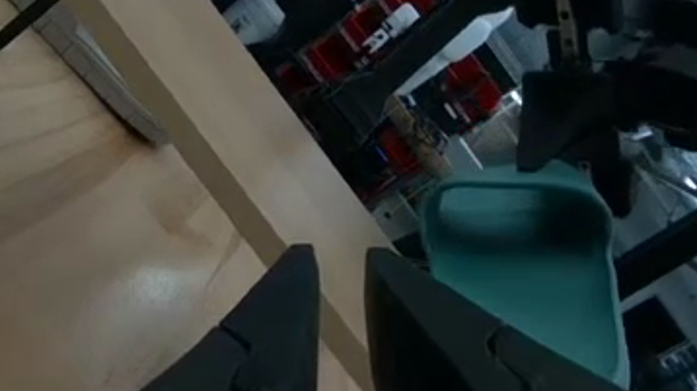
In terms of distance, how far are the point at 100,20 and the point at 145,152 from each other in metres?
0.326

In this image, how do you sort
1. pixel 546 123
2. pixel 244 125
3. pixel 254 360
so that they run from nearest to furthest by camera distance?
pixel 254 360 → pixel 244 125 → pixel 546 123

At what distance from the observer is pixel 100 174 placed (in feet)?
1.527

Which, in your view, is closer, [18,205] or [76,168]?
[18,205]

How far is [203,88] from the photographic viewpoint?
313 millimetres

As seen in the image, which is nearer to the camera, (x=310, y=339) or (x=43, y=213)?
(x=310, y=339)

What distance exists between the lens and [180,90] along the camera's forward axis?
0.872ft

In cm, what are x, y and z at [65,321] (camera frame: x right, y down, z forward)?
(-15.7, 7.0, 33.6)

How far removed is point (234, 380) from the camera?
0.204ft

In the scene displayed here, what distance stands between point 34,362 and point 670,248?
0.681 meters

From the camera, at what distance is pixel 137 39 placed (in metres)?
0.255

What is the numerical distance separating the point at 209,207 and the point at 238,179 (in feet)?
1.209

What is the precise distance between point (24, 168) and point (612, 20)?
1.276 feet

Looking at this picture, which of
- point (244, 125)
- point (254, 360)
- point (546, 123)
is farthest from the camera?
point (546, 123)

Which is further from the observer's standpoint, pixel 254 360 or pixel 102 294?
pixel 102 294

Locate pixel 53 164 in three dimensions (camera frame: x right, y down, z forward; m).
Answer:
(-0.204, -0.021, 0.416)

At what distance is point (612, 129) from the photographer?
454 mm

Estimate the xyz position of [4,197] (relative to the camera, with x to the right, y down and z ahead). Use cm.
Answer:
(-20.1, 0.1, 35.0)

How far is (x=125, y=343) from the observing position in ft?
1.227

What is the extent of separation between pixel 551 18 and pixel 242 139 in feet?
0.780

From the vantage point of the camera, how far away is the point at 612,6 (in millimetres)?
413

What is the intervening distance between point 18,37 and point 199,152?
0.317 m

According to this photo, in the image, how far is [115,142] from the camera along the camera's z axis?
1.708ft
